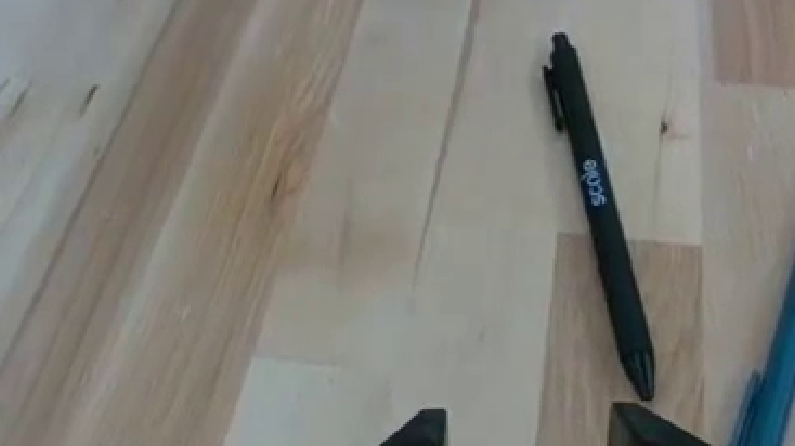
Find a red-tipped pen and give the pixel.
No red-tipped pen visible.
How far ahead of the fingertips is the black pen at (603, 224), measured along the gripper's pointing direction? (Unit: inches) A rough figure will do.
Around 5 inches.
